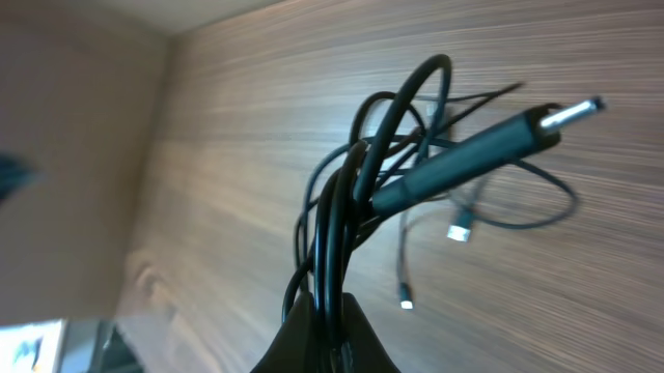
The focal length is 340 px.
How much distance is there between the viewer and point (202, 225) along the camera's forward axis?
658 millimetres

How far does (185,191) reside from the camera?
0.728 meters

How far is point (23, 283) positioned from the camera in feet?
2.501

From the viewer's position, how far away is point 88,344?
6.742 feet

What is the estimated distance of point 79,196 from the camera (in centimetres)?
80.9

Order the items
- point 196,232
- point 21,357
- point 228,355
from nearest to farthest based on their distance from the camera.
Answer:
point 228,355, point 196,232, point 21,357

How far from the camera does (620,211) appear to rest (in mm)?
250

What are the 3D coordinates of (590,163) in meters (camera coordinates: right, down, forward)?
(0.209, -0.018, 0.266)

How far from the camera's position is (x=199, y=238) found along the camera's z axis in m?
0.661

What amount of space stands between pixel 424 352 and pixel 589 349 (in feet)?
0.452

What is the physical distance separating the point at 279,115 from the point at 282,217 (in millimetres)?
164

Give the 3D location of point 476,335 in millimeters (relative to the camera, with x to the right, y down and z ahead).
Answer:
(135, 137, 305)

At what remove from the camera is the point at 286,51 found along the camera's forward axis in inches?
21.69

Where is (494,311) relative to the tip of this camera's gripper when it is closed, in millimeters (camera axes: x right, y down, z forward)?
(148, 77, 203)

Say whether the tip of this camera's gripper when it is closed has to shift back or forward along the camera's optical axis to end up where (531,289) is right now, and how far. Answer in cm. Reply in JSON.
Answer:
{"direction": "forward", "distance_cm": 18.6}

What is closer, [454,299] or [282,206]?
[454,299]

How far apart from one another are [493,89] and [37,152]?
902 mm

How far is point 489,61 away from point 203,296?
59.1 cm

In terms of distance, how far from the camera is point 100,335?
6.870 ft

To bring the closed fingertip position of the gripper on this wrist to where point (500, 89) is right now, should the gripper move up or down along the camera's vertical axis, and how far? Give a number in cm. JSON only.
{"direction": "up", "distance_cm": 12.7}

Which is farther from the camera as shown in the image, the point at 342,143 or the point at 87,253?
the point at 87,253

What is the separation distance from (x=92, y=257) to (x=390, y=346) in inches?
32.90

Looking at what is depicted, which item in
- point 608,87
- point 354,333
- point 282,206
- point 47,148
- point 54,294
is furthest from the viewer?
point 54,294

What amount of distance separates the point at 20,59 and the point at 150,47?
26.5 centimetres

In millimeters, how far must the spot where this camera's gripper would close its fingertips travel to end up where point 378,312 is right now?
306

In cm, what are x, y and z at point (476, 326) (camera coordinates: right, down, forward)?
(13.6, 13.0, 30.6)
